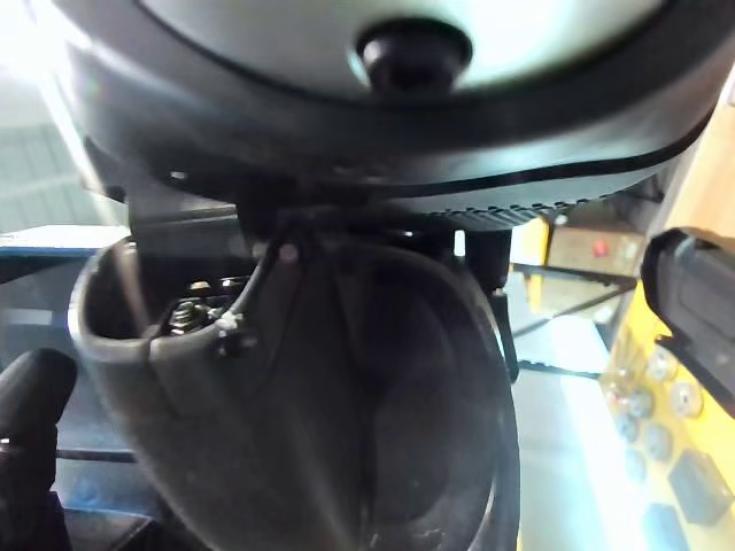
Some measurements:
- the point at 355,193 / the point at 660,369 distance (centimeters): 110
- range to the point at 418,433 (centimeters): 10
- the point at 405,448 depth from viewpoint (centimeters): 10
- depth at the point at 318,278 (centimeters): 8
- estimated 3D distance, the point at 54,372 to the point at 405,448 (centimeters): 12
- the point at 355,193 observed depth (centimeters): 7
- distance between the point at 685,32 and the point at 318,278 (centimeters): 7
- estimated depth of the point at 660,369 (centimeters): 86
